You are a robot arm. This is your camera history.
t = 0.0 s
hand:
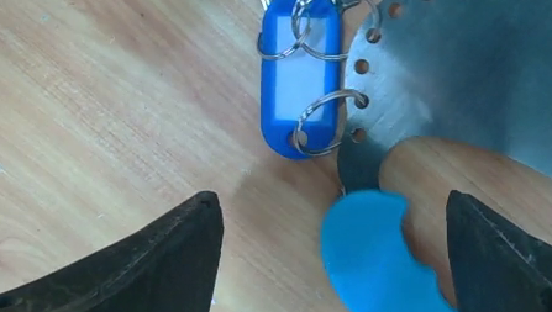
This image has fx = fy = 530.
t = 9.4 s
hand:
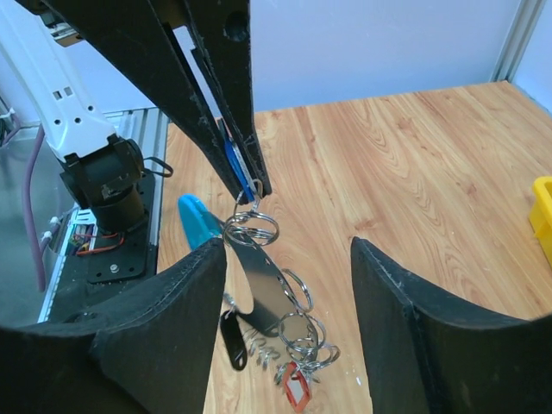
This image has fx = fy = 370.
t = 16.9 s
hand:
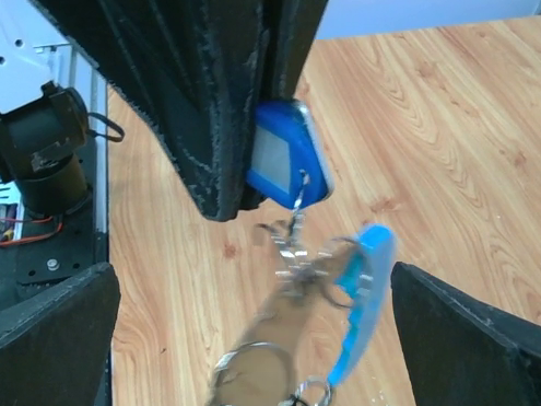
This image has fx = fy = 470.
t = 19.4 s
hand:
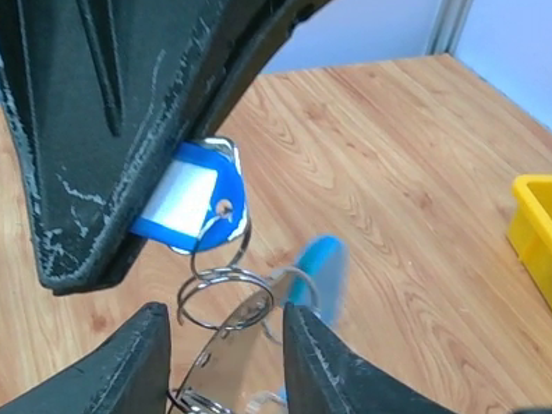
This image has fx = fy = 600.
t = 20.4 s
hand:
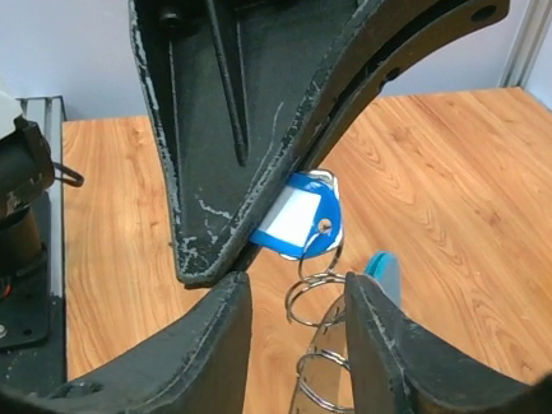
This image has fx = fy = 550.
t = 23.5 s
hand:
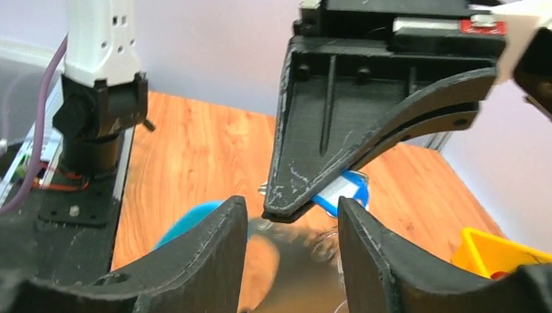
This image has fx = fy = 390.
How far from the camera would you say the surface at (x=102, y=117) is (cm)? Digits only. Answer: 42.6
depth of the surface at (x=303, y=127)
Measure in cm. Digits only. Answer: 19.0
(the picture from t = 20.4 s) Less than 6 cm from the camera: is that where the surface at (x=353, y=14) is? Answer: No.
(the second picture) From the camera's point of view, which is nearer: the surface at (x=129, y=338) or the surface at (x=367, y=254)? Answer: surface at (x=129, y=338)
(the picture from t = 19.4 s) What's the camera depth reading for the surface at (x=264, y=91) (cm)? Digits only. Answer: 76.6
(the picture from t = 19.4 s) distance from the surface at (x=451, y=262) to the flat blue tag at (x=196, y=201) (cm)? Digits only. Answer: 47.5
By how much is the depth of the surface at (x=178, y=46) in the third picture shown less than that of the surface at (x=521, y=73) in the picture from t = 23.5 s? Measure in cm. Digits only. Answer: 10.2
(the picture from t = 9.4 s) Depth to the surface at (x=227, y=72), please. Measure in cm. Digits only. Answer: 11.5
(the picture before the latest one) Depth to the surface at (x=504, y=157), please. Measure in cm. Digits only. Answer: 72.7
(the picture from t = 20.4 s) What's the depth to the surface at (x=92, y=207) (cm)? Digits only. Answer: 59.1
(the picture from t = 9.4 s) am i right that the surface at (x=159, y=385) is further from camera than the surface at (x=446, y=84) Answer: No.
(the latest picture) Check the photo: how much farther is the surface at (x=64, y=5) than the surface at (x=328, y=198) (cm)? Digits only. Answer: 50.4
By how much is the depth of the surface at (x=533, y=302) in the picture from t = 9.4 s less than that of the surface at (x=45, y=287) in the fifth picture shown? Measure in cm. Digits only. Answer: 7.2
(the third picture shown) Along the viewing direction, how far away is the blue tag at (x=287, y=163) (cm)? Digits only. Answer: 9.8
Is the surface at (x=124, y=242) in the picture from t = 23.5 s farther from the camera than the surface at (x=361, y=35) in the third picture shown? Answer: No.
